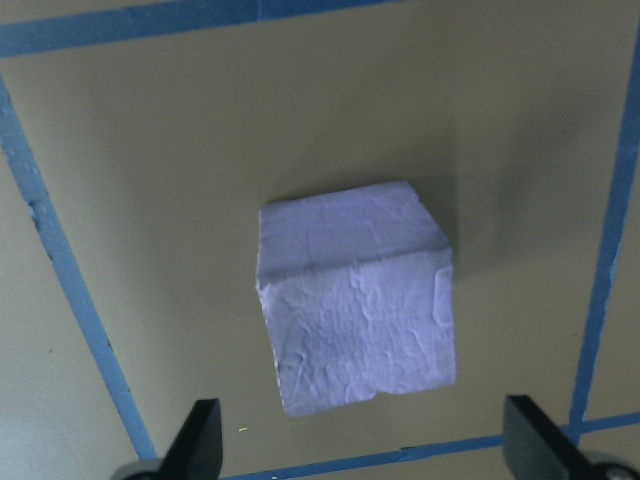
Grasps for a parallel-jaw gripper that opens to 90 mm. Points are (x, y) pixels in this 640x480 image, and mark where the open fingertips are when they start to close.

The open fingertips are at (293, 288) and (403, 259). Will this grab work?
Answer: No

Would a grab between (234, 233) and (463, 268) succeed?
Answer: Yes

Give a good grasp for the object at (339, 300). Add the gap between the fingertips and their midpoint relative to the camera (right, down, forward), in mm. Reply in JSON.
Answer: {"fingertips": [[243, 307], [458, 268]], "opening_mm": 83, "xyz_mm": [9, 19, 175]}

